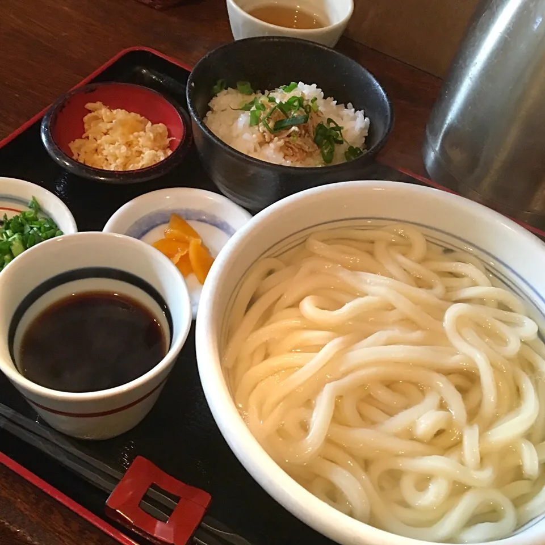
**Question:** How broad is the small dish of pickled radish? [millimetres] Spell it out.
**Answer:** seventy-five millimetres

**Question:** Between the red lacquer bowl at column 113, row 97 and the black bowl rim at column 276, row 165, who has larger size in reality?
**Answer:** the black bowl rim

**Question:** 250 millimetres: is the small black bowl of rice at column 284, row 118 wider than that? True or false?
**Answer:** false

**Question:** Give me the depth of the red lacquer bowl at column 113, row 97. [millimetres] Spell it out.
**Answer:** five hundred thirty-two millimetres

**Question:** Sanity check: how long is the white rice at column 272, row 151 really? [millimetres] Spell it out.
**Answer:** one hundred one millimetres

